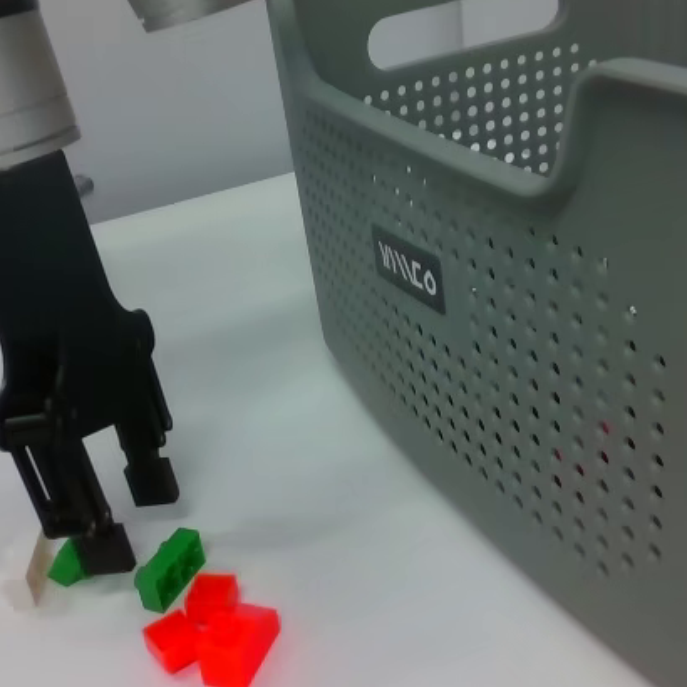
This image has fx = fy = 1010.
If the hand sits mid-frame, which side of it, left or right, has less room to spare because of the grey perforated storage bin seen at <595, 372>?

Right.

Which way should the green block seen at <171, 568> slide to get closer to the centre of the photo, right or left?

Right.

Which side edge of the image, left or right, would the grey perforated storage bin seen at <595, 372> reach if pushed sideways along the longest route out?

Left.

